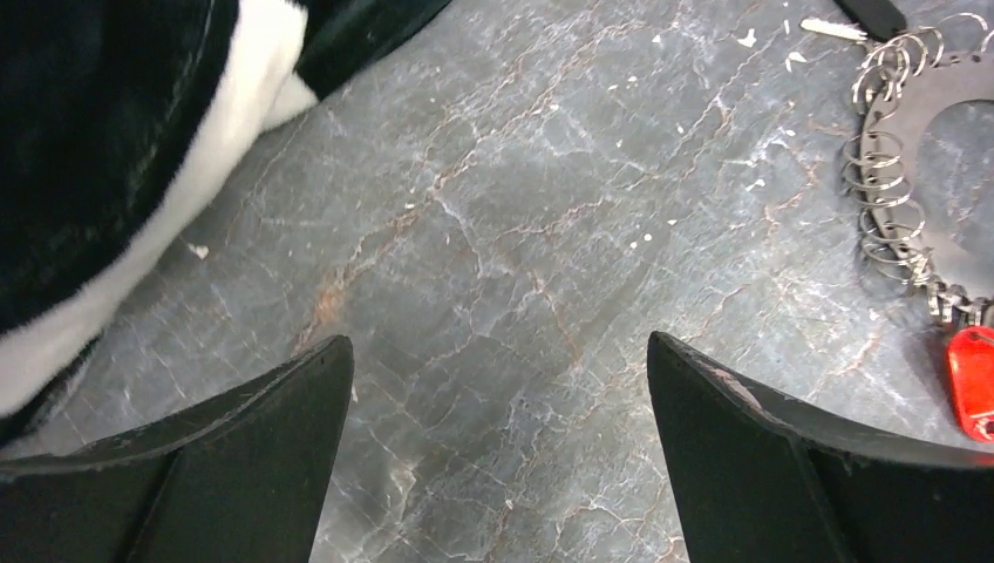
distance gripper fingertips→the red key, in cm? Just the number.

20.0

